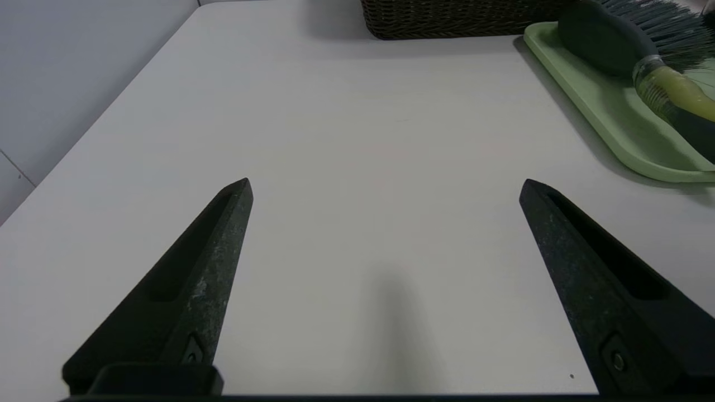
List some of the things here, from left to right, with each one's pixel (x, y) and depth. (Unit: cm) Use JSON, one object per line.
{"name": "green plastic tray", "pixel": [640, 140], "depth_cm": 27.5}
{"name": "green handled brush", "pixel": [650, 43], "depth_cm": 29.8}

